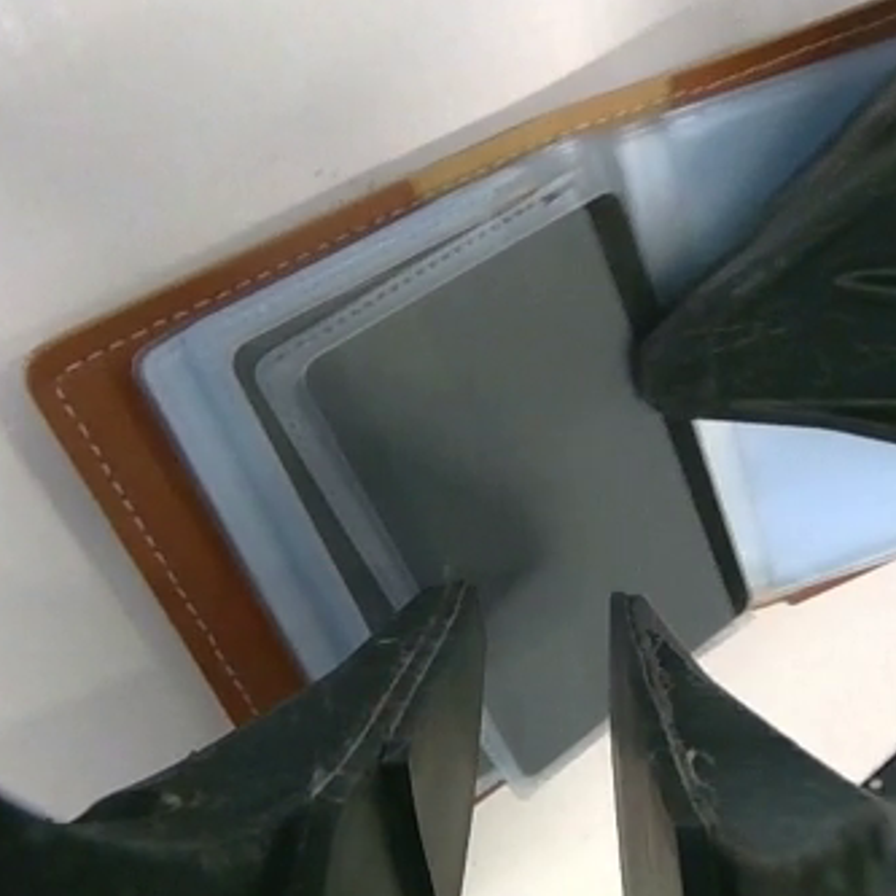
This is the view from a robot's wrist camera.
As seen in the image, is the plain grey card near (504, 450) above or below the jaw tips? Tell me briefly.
In the image, the plain grey card near (504, 450) is above the jaw tips.
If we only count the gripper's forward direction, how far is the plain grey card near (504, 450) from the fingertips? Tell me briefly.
About 2.4cm.
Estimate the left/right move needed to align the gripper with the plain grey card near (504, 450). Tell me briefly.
Something like 0.6cm to the left.
